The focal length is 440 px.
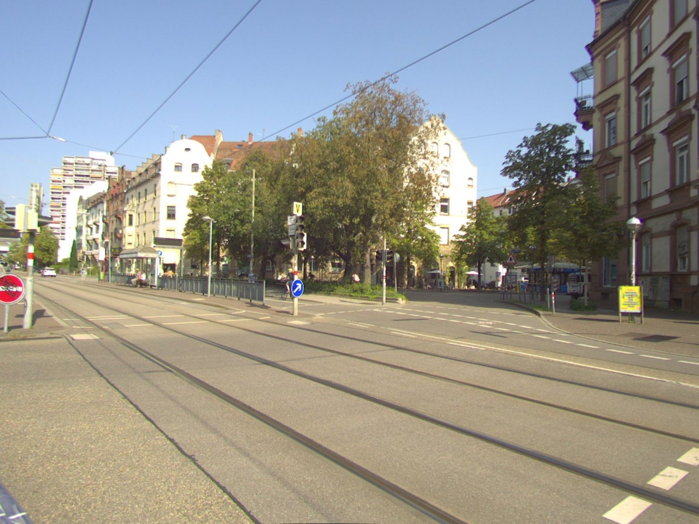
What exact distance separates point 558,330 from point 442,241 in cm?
4137

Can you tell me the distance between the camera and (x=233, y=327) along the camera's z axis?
11.4 meters

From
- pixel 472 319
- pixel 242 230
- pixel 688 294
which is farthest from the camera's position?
pixel 242 230

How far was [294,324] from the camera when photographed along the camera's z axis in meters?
12.3

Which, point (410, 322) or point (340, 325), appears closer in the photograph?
point (340, 325)

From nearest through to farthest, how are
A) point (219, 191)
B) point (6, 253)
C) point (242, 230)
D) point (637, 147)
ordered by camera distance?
point (637, 147) < point (6, 253) < point (242, 230) < point (219, 191)

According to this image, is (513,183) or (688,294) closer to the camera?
(688,294)

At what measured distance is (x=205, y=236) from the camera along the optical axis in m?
45.2

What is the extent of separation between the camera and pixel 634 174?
2449 cm

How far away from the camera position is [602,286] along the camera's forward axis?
1070 inches

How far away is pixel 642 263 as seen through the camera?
23896 millimetres

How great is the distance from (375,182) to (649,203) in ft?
45.5

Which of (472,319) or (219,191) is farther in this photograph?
(219,191)

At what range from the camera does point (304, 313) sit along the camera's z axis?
1513 cm

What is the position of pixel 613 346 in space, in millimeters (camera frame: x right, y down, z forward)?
(5894, 1846, 10097)

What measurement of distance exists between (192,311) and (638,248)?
2277 cm

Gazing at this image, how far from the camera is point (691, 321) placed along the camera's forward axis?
50.4 ft

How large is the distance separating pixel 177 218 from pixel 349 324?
186 ft

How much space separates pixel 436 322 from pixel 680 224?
1418cm

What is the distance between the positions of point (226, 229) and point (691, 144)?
3441cm

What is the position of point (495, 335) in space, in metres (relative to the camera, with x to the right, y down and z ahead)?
(3.59, 1.77, 11.00)

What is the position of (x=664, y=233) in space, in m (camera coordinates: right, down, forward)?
(14.89, -1.31, 21.44)

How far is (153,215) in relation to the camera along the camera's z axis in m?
64.7
